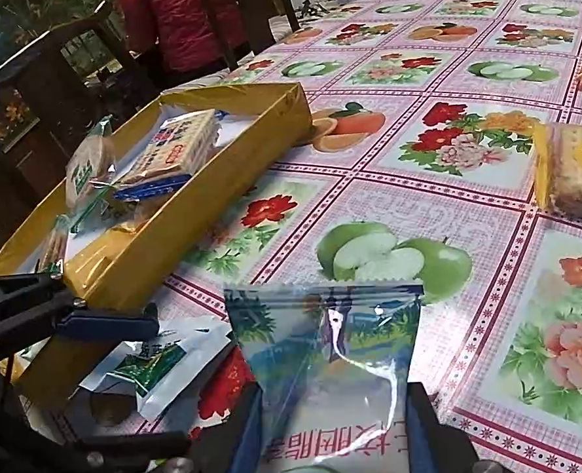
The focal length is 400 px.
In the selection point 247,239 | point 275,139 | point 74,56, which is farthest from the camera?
point 74,56

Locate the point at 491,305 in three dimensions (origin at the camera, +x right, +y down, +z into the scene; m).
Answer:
(0.087, 0.028, 0.159)

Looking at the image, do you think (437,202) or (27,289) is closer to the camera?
(27,289)

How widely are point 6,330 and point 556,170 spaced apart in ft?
0.947

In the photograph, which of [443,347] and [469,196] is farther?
[469,196]

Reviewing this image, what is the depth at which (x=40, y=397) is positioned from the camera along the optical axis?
0.642ft

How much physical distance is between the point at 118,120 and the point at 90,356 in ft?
5.305

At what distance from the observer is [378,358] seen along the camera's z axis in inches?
4.74

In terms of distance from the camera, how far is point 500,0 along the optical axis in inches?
18.52

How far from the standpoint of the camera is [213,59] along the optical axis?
1383mm

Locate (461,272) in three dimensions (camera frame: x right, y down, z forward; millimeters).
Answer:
(80, 16, 177)

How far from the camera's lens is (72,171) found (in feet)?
1.235

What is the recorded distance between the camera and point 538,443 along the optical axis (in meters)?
0.109

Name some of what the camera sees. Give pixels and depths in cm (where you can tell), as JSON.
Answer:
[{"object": "clear blue Dole snack packet", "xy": [334, 385]}, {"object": "yellow box", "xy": [229, 149], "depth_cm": 27.7}]

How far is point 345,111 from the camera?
34.6 cm

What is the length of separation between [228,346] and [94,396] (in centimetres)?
9.8

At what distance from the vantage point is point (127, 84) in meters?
1.539

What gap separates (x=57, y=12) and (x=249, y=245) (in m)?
3.261
